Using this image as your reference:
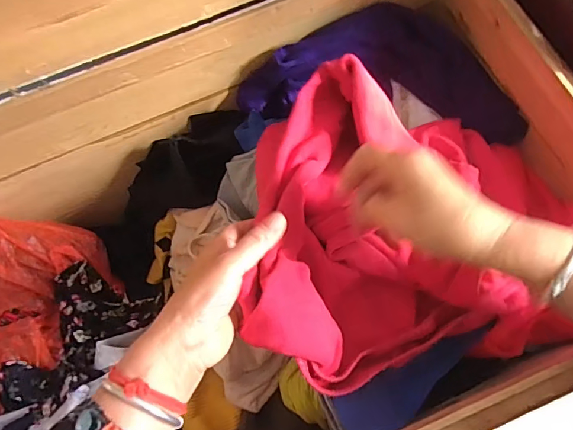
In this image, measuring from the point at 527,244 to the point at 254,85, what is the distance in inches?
15.30

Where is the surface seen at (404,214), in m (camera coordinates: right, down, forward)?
(0.082, -0.001, 0.291)

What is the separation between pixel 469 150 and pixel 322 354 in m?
0.27

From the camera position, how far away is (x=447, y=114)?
504 millimetres

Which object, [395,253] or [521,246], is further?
[395,253]

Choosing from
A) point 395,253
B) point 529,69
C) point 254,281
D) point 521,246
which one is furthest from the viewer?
point 529,69

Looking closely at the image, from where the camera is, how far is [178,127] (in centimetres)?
57.8

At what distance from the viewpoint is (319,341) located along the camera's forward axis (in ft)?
1.13

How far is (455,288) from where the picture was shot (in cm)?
35.8

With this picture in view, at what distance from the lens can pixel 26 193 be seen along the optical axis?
59.1 centimetres

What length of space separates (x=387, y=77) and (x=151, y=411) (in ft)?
1.44

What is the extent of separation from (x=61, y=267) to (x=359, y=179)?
0.45 metres

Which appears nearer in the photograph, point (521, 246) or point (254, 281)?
point (521, 246)

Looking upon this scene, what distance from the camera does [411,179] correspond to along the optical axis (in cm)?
29.2

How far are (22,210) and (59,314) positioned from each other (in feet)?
0.52

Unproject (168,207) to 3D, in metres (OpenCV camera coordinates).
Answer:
(-0.173, -0.011, 0.626)

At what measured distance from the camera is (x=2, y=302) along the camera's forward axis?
0.56 metres

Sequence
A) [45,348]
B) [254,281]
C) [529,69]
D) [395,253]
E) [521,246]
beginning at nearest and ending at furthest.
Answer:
[521,246], [254,281], [395,253], [529,69], [45,348]

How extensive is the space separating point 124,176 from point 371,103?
39.2 cm

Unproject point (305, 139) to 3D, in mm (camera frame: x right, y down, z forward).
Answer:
(20, -78, 434)

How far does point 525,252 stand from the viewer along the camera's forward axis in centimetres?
26.4

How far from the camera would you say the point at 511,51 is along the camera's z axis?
0.44m

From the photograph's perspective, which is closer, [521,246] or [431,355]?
[521,246]
